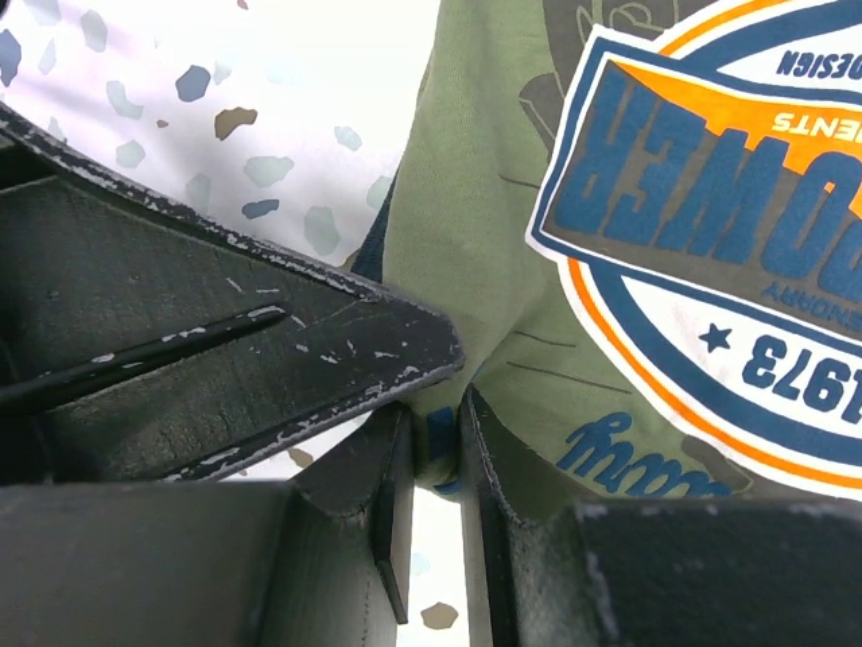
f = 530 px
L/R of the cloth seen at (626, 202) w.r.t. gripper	right
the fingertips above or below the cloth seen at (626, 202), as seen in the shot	below
